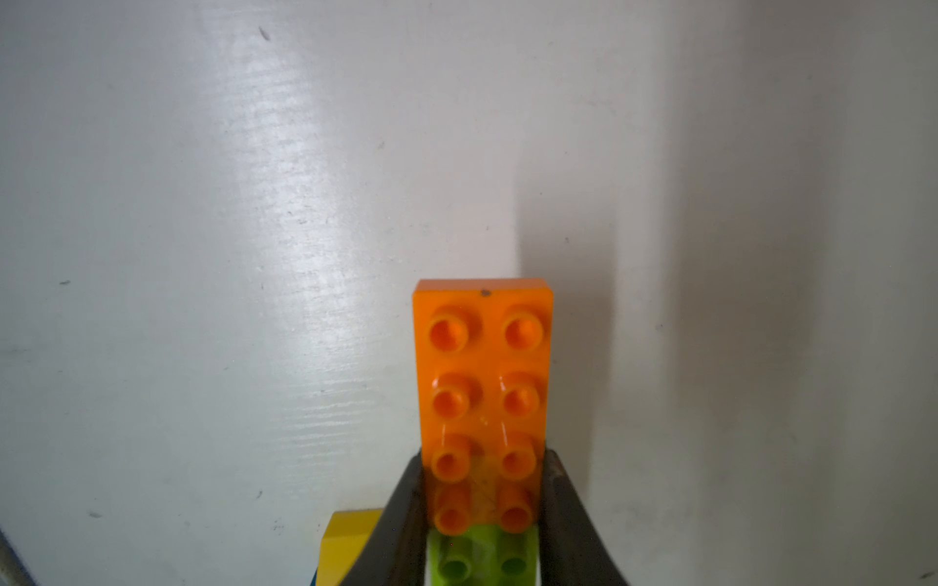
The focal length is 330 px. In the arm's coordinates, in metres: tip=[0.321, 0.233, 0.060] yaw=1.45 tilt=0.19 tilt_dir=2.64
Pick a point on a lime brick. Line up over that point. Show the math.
Lime brick: at (481, 557)
Going straight down, the gripper lands at: (476, 476)
Gap right in the picture ≈ 0.001 m
Gap up in the picture ≈ -0.019 m
Picture right, in the arm's axes = (cos(yaw), sin(yaw)) = (cos(1.45), sin(1.45)) = (0.121, 0.993)
Picture up, in the arm's axes = (-sin(yaw), cos(yaw)) = (-0.993, 0.121)
Move = gap right × picture right + gap up × picture up = 0.001 × (0.121, 0.993) + (-0.019) × (-0.993, 0.121) = (0.019, -0.001) m
New position = tip + move = (0.321, 0.233) + (0.019, -0.001) = (0.340, 0.232) m
Distance to move = √(0.019² + (-0.001)²) = 0.019 m
Lined up before moving (within 0.02 m)? 0.019 < 0.02, so yes
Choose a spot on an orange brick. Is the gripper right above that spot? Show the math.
Orange brick: at (481, 354)
Going straight down, the gripper lands at: (476, 476)
Gap right in the picture ≈ 0.001 m
Gap up in the picture ≈ 0.038 m
Picture right, in the arm's axes = (cos(yaw), sin(yaw)) = (cos(1.45), sin(1.45)) = (0.121, 0.993)
Picture up, in the arm's axes = (-sin(yaw), cos(yaw)) = (-0.993, 0.121)
Move = gap right × picture right + gap up × picture up = 0.001 × (0.121, 0.993) + 0.038 × (-0.993, 0.121) = (-0.038, 0.006) m
New position = tip + move = (0.321, 0.233) + (-0.038, 0.006) = (0.283, 0.239) m
Distance to move = √((-0.038)² + 0.006²) = 0.038 m
Lined up (within 0.02 m)? 0.038 ≥ 0.02, so no
